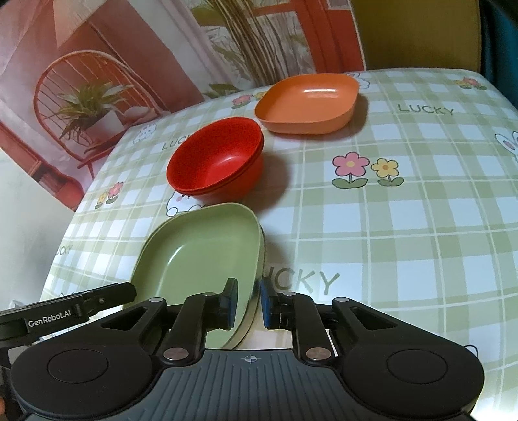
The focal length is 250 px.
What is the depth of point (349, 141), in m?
0.270
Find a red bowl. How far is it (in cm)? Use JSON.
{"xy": [213, 155], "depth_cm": 30.7}
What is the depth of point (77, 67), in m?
0.399
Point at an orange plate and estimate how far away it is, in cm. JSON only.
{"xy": [304, 104], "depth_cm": 33.7}
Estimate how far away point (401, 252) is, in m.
0.181
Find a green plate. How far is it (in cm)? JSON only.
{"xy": [202, 247], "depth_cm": 22.4}
